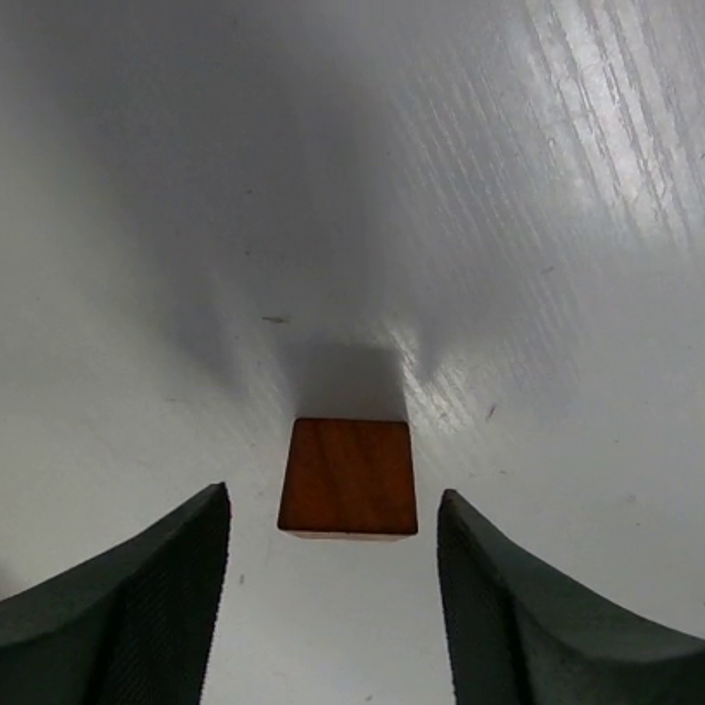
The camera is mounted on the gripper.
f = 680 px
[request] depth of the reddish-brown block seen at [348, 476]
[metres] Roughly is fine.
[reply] 0.16 metres.
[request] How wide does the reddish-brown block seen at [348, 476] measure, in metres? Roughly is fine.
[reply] 0.03 metres.
